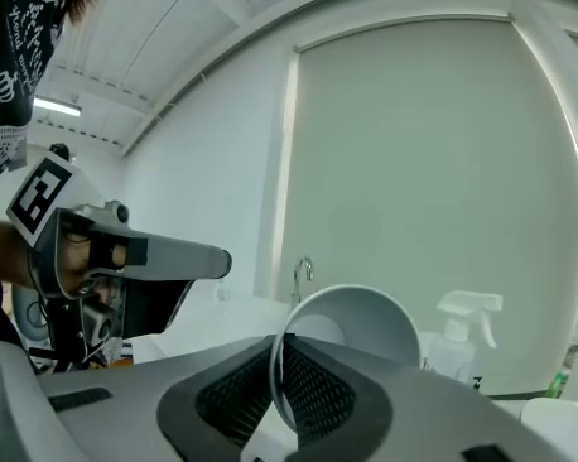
1. What depth would a depth sensor at the camera report for the surface at x=430, y=301 in cm?
About 63.0 centimeters from the camera.
2. How far is the cup located at x=356, y=322 from where the picture was taken in cm?
Around 12.7 centimeters.
3. I'd like the distance from the camera to the surface at x=314, y=309. [cm]
The depth is 12.7 centimeters.
4. How far away does the surface at x=217, y=123 sit from the point where this was shot in cm?
130.9 centimeters or so.
5. Which of the surface at x=114, y=160 or the surface at x=241, y=130 is the shorter distance from the camera?
The surface at x=241, y=130 is in front.
6. If I'm looking through this camera, how far away is the surface at x=280, y=72 in cm?
108.1 centimeters.
7. Need depth of the surface at x=292, y=285 from the camera. [cm]
Roughly 93.1 centimeters.
